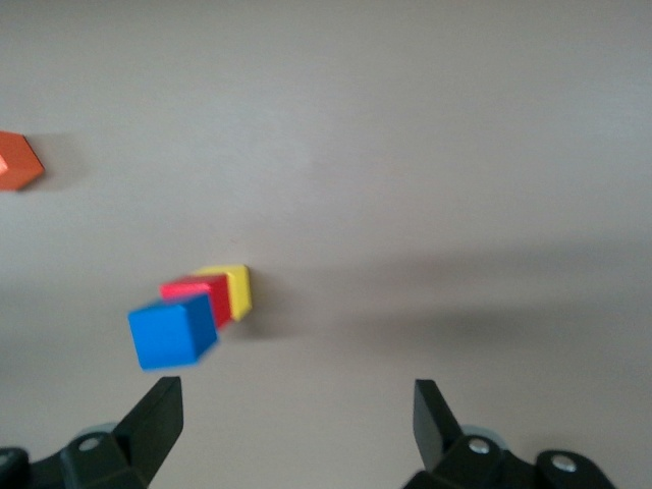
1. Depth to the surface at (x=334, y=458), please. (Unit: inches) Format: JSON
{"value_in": 18.6}
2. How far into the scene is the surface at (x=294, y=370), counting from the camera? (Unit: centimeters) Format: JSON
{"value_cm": 46.3}
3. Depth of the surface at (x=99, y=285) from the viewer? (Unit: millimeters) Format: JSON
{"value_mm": 476}
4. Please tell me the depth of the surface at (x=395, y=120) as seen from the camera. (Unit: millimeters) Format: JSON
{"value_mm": 416}
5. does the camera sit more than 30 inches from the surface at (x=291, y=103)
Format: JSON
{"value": false}
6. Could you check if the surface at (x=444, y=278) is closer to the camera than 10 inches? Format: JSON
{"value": false}
